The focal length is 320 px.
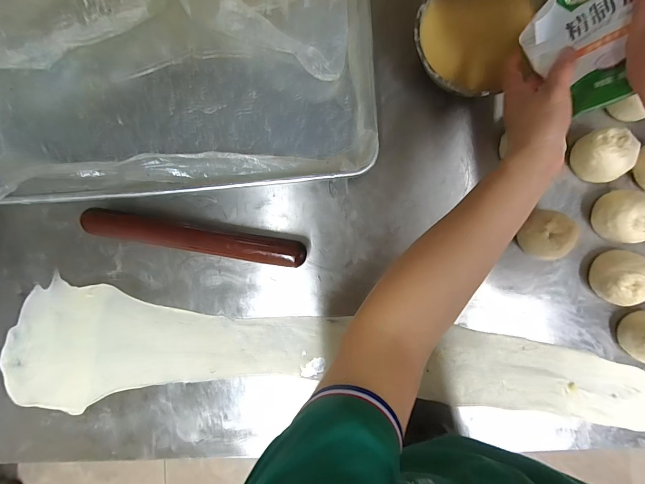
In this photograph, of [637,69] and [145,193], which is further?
[145,193]

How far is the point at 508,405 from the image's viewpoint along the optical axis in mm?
455

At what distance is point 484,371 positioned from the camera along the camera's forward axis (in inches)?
17.99

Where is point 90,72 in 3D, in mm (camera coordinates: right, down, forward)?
(-355, -259, 486)

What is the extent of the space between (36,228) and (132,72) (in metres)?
0.275

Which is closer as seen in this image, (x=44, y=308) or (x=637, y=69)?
(x=637, y=69)

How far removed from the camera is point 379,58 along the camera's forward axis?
1.561 ft

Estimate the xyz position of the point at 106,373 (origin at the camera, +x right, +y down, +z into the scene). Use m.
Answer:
(-0.333, 0.204, 0.492)

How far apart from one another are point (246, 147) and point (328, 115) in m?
0.132

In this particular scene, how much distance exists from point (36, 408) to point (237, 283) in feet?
1.207

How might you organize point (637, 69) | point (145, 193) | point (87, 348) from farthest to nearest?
point (87, 348)
point (145, 193)
point (637, 69)

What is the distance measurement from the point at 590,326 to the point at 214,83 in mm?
654

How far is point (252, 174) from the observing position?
46.3cm

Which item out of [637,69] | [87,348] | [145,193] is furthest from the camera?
[87,348]

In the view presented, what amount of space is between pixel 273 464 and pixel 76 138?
0.534m

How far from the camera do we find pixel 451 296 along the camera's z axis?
10.51 inches

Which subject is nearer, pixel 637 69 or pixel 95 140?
pixel 637 69

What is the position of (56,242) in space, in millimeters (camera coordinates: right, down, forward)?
(-399, 1, 477)

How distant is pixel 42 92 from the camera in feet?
1.594

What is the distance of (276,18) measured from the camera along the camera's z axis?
1.562 feet

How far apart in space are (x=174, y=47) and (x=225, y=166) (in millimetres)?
200

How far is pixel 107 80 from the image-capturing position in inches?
19.00

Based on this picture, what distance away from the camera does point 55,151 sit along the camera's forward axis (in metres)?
0.483
